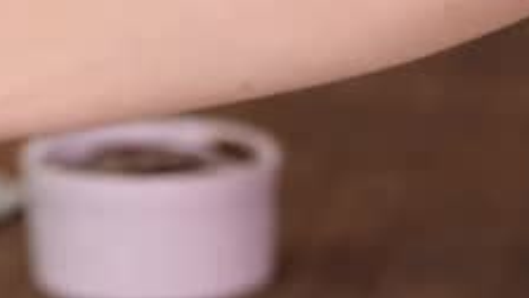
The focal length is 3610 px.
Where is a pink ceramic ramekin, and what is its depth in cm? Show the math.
Pixel: (152, 218)
Endpoints: (27, 225), (275, 211)
Size in the image = sqrt((275 - 27)**2 + (225 - 211)**2) = 248 px
True size ~ 8.9 cm
Distance from the camera = focal length * true size / size in the image = 3610 * 8.9 / 248 = 129.6 cm
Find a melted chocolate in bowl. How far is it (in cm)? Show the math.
Pixel: (157, 157)
Endpoints: (55, 162), (253, 154)
Size in the image = sqrt((253 - 55)**2 + (162 - 154)**2) = 198 px
True size ~ 7.2 cm
Distance from the camera = focal length * true size / size in the image = 3610 * 7.2 / 198 = 131.3 cm
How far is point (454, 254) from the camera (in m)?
1.332
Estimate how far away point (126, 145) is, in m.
1.334
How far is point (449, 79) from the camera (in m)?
1.506
